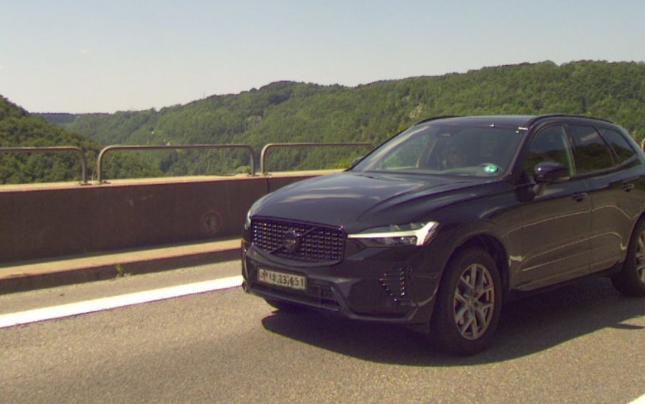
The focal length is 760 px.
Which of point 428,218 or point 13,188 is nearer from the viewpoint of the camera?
point 428,218

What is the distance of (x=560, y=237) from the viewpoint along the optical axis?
19.8ft

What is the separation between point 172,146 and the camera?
8.92 m

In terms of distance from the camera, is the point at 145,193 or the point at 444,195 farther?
the point at 145,193

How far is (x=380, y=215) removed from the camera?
17.2 feet

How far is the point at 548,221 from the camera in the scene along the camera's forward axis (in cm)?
616

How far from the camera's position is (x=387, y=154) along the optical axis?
7156 mm

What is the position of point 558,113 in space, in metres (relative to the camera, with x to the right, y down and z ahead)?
(2.02, -0.75, 6.84)

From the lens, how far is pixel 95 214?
7991 millimetres

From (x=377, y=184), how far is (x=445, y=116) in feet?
5.48

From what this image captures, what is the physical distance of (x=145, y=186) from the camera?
8.43m

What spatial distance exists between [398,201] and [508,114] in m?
1.92

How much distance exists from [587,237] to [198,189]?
438cm

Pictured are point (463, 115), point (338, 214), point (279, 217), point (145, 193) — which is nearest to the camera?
point (338, 214)

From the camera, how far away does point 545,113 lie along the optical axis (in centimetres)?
682

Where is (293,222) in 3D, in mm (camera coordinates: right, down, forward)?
(-231, 147, 5760)

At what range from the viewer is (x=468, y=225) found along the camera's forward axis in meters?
5.25

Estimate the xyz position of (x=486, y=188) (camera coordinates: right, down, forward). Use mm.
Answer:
(1153, -99, 5680)

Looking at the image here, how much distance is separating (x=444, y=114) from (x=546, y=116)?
1.11 m

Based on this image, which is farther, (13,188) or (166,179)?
(166,179)

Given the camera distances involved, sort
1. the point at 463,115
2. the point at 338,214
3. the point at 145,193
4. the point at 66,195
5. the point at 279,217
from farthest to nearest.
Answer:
the point at 145,193 → the point at 66,195 → the point at 463,115 → the point at 279,217 → the point at 338,214

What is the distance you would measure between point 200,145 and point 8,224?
2709 millimetres

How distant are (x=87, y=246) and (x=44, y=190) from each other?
77 cm
